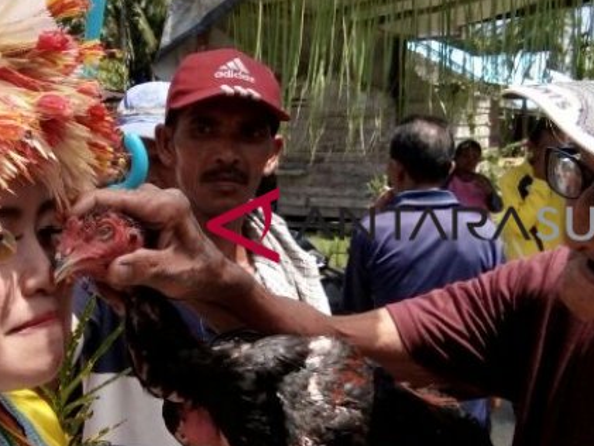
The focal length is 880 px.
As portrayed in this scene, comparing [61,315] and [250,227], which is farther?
[250,227]

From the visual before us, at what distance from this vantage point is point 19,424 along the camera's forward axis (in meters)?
1.84

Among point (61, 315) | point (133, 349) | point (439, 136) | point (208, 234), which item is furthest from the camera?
point (439, 136)

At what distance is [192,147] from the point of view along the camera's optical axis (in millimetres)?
2821

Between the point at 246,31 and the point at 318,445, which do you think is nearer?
the point at 318,445

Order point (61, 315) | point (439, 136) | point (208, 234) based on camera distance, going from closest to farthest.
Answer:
point (61, 315)
point (208, 234)
point (439, 136)

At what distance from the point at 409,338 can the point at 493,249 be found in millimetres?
2418

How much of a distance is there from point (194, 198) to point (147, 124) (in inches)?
24.2

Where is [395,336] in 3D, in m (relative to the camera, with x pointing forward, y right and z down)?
(2.32, 0.25, 0.29)

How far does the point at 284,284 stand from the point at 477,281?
68 centimetres

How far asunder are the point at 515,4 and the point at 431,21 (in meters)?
0.53

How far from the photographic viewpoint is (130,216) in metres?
1.81

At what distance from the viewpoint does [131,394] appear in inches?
89.5

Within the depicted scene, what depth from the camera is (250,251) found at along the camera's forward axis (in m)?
2.78

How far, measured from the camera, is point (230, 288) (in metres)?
2.07

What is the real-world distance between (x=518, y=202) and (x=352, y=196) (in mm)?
7752

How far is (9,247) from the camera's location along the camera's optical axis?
1.57 meters

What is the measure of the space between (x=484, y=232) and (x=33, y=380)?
3450 mm

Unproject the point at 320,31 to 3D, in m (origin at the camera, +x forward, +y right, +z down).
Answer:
(5.13, 0.14, -1.11)

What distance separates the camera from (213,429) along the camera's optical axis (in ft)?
6.53

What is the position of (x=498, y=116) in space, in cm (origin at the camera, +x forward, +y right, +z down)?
(579, 128, -68)

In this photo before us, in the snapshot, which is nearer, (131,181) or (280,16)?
(131,181)

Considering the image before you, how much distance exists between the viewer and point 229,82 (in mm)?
2719
